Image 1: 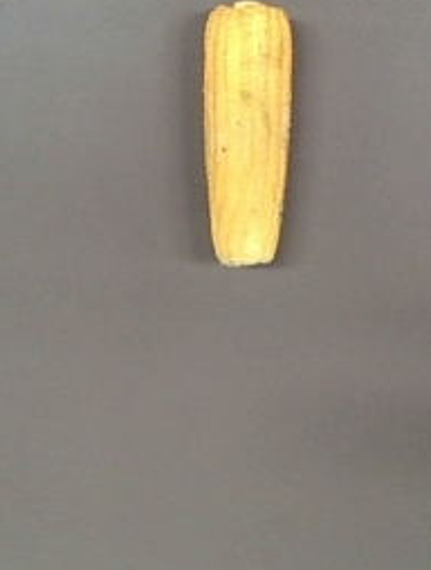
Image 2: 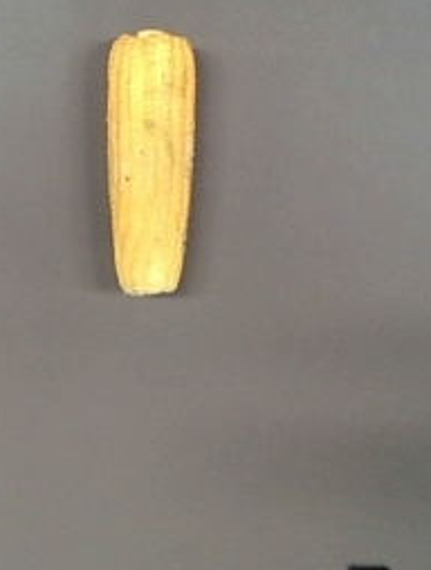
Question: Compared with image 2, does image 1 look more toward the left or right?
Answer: left

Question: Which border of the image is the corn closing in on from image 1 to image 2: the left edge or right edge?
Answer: left edge

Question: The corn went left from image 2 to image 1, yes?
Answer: no

